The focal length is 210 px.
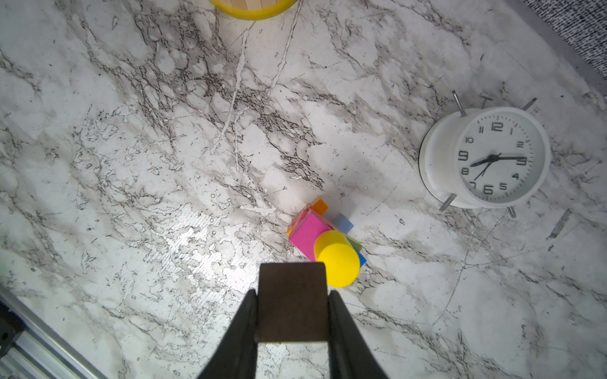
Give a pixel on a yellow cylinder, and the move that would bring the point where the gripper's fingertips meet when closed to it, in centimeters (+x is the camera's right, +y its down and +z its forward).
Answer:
(337,257), offset (3.0, -0.2, 5.3)

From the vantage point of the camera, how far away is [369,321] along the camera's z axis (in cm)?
28.6

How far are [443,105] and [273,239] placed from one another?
10.86 inches

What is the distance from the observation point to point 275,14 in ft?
0.881

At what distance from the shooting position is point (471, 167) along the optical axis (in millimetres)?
234

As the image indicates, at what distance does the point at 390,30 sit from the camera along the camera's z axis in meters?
0.271

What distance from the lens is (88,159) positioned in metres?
0.284

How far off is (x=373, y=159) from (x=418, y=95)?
9.5cm

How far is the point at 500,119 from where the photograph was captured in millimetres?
230

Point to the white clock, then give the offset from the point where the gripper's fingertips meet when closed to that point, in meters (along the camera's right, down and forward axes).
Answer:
[486,157], offset (0.211, -0.076, 0.139)

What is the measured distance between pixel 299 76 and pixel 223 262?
25.2 centimetres

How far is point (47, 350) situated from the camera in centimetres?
29.6

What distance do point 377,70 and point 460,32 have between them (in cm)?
11.3

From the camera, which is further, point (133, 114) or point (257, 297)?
point (133, 114)

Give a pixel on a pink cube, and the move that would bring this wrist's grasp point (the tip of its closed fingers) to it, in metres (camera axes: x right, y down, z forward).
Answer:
[307, 236], offset (0.011, -0.008, 0.084)

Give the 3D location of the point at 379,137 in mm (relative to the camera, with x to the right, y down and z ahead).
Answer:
(109, -55, 276)

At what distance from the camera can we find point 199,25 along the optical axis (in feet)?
0.901

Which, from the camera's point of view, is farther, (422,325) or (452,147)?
(422,325)

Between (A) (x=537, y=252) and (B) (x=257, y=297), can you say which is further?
(A) (x=537, y=252)

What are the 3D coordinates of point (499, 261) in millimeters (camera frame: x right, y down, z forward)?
(271, 98, 280)
